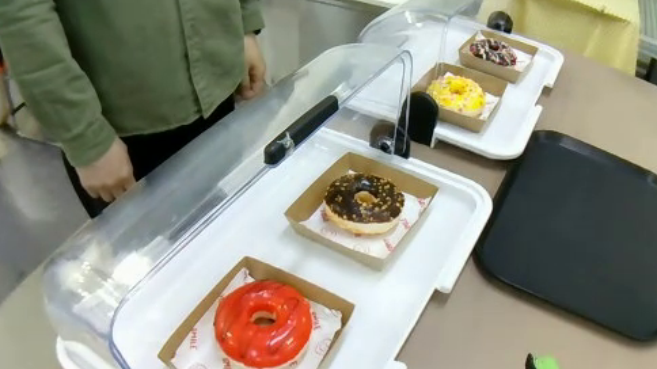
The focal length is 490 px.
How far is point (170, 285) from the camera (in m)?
0.499
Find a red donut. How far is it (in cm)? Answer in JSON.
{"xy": [269, 342], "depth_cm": 42.2}
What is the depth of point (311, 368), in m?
0.433
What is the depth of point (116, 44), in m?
0.588
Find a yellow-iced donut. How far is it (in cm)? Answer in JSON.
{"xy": [459, 94], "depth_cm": 76.3}
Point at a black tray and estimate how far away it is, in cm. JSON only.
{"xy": [580, 229], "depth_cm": 59.9}
